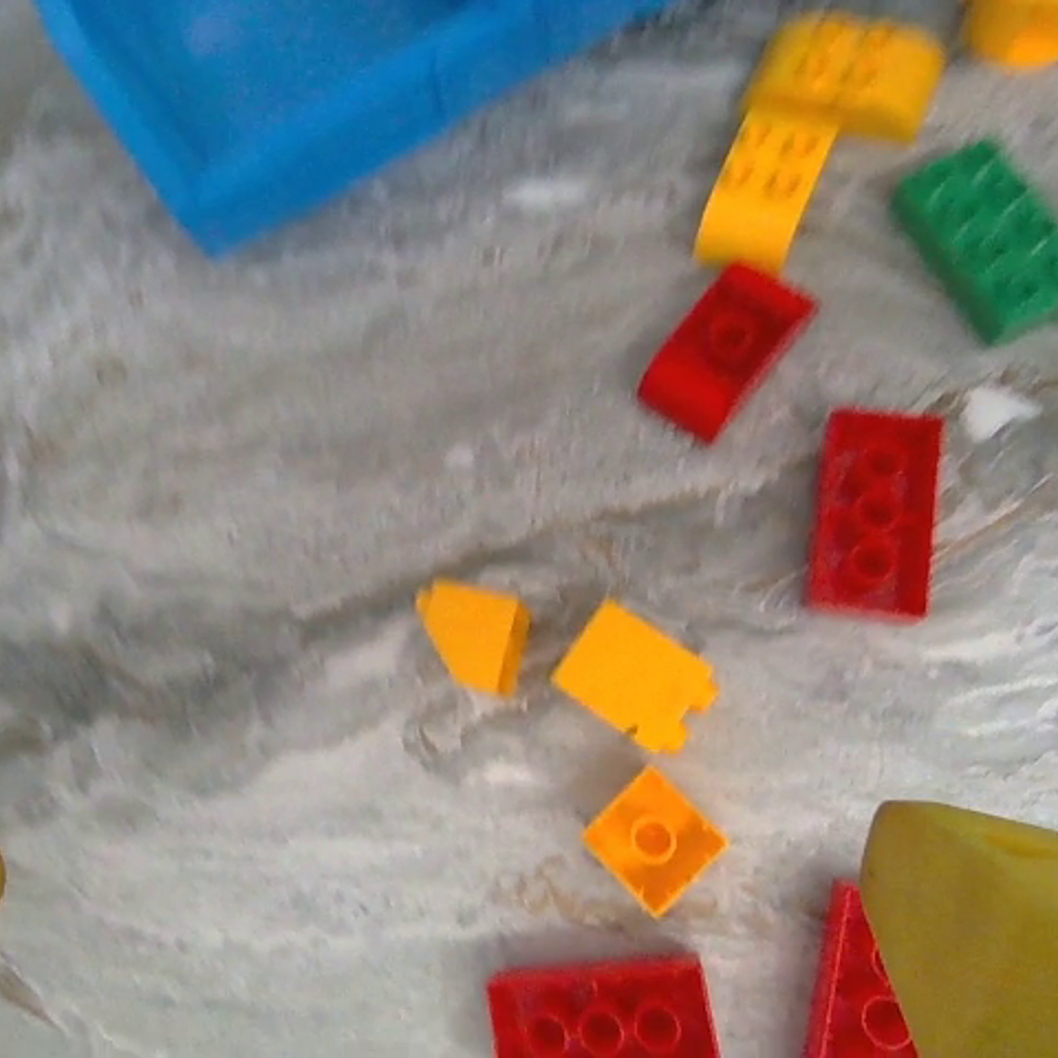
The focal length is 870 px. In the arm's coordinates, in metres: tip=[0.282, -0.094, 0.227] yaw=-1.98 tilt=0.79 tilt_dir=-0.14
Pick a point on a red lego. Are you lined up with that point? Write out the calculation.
Red lego: pixel (739, 329)
Where the gripper would land if it went straight down: (590, 822)
Gap right in the image ≈ 0.060 m
Gap up in the image ≈ 0.159 m
Image right, in the arm's axes = (cos(yaw), sin(yaw)) = (cos(-1.98), sin(-1.98)) = (-0.398, -0.917)
Image up, in the arm's axes = (-sin(yaw), cos(yaw)) = (0.917, -0.398)
Move = gap right · image right + gap up · image up = 0.060 · (-0.398, -0.917) + 0.159 · (0.917, -0.398) = (0.122, -0.118) m
Goal = tip + move = (0.282, -0.094) + (0.122, -0.118) = (0.404, -0.212) m
Length of the move = √(0.122² + (-0.118)²) = 0.170 m
Lined up (within 0.02 m)? 0.170 ≥ 0.02, so no
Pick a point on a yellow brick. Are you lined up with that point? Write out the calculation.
Yellow brick: pixel (860, 76)
Where the gripper would land if it went straight down: (590, 822)
Gap right in the image ≈ 0.111 m
Gap up in the image ≈ 0.249 m
Image right, in the arm's axes = (cos(yaw), sin(yaw)) = (cos(-1.98), sin(-1.98)) = (-0.398, -0.917)
Image up, in the arm's axes = (-sin(yaw), cos(yaw)) = (0.917, -0.398)
Move = gap right · image right + gap up · image up = 0.111 · (-0.398, -0.917) + 0.249 · (0.917, -0.398) = (0.184, -0.201) m
Goal = tip + move = (0.282, -0.094) + (0.184, -0.201) = (0.466, -0.295) m
Length of the move = √(0.184² + (-0.201)²) = 0.273 m
Lined up (within 0.02 m)? 0.273 ≥ 0.02, so no
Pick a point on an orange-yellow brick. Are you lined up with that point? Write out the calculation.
Orange-yellow brick: pixel (651, 836)
Where the gripper would land if it went straight down: (590, 822)
Gap right in the image ≈ 0.017 m
Gap up in the image ≈ -0.004 m
Image right, in the arm's axes = (cos(yaw), sin(yaw)) = (cos(-1.98), sin(-1.98)) = (-0.398, -0.917)
Image up, in the arm's axes = (-sin(yaw), cos(yaw)) = (0.917, -0.398)
Move = gap right · image right + gap up · image up = 0.017 · (-0.398, -0.917) + (-0.004) · (0.917, -0.398) = (-0.010, -0.014) m
Goal = tip + move = (0.282, -0.094) + (-0.010, -0.014) = (0.272, -0.108) m
Length of the move = √((-0.010)² + (-0.014)²) = 0.017 m
Lined up (within 0.02 m)? 0.017 < 0.02, so yes
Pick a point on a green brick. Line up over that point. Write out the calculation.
Green brick: pixel (988, 236)
Where the gripper would land if it went straight down: (590, 822)
Gap right in the image ≈ 0.139 m
Gap up in the image ≈ 0.179 m
Image right, in the arm's axes = (cos(yaw), sin(yaw)) = (cos(-1.98), sin(-1.98)) = (-0.398, -0.917)
Image up, in the arm's axes = (-sin(yaw), cos(yaw)) = (0.917, -0.398)
Move = gap right · image right + gap up · image up = 0.139 · (-0.398, -0.917) + 0.179 · (0.917, -0.398) = (0.109, -0.199) m
Goal = tip + move = (0.282, -0.094) + (0.109, -0.199) = (0.391, -0.293) m
Length of the move = √(0.109² + (-0.199)²) = 0.227 m
Lined up before moving (within 0.02 m)? 0.227 ≥ 0.02, so no
